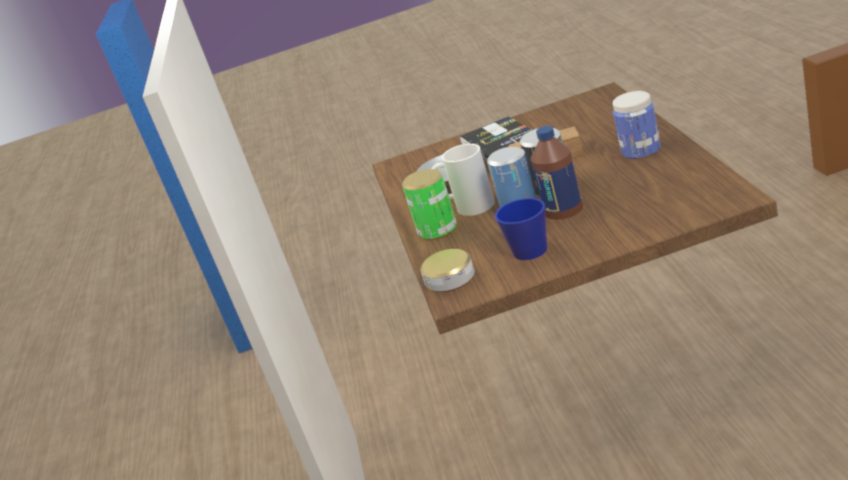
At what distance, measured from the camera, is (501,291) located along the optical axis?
5.044 feet

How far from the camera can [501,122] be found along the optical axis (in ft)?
6.887

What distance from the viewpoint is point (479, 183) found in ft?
5.816

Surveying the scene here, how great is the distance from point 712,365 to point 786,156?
1.070 meters

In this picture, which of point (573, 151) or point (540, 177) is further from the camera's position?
point (573, 151)

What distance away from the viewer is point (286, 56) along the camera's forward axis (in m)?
5.891

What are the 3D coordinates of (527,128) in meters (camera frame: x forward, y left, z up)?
(2.030, -0.216, 0.232)

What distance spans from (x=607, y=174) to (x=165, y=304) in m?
2.062

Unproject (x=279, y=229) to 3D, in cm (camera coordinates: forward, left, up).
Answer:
(368.8, 54.7, 4.0)

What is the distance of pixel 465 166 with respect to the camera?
5.745 ft

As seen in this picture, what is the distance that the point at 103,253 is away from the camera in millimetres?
3968

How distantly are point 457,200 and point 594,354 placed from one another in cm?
84.8

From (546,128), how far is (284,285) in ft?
2.209

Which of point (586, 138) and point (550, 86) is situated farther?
point (550, 86)

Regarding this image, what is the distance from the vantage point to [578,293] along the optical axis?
8.967 ft

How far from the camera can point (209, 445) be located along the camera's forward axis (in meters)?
2.590

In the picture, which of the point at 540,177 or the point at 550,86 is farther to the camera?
the point at 550,86
